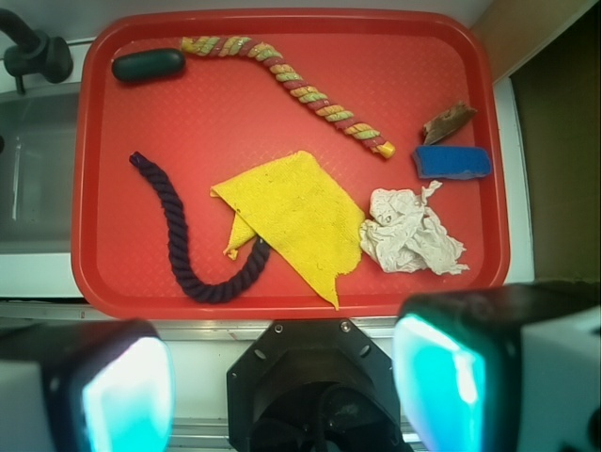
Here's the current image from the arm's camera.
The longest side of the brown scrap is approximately 5.0 cm.
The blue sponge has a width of 3.1 cm.
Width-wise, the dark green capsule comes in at 2.7 cm.
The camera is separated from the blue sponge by 28.5 cm.
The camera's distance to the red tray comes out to 27.9 cm.
